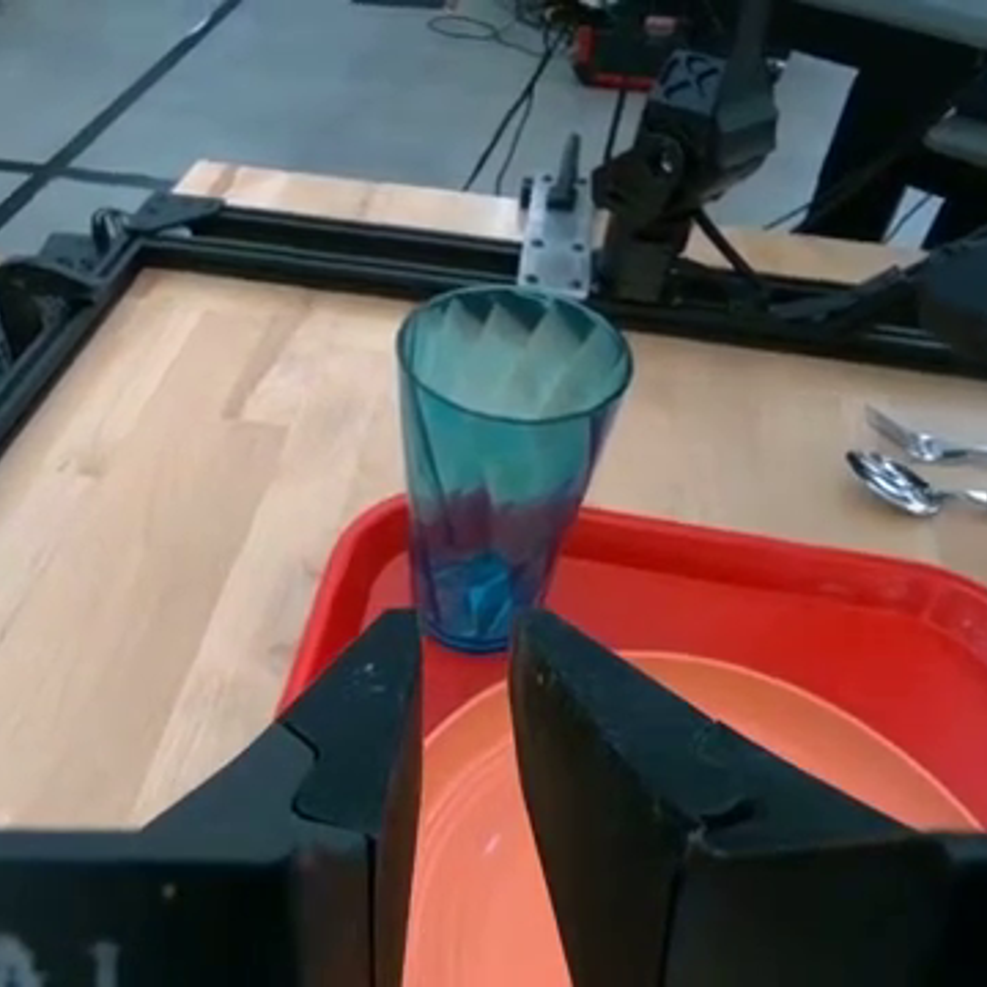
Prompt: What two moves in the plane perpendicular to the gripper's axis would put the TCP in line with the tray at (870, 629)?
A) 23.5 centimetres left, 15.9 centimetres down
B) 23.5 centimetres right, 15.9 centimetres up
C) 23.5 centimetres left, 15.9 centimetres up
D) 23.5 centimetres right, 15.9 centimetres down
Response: D) 23.5 centimetres right, 15.9 centimetres down

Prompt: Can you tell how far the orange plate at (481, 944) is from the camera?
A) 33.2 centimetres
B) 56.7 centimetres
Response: A) 33.2 centimetres

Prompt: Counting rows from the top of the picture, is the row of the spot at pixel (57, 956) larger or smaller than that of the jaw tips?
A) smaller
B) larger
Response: B) larger

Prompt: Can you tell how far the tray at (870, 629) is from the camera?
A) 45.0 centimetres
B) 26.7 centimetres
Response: A) 45.0 centimetres

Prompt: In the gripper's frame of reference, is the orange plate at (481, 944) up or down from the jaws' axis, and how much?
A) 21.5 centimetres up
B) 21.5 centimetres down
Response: B) 21.5 centimetres down

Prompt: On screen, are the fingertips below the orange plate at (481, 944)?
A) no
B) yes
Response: A) no

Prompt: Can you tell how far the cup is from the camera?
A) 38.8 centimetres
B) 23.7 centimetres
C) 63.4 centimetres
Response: A) 38.8 centimetres

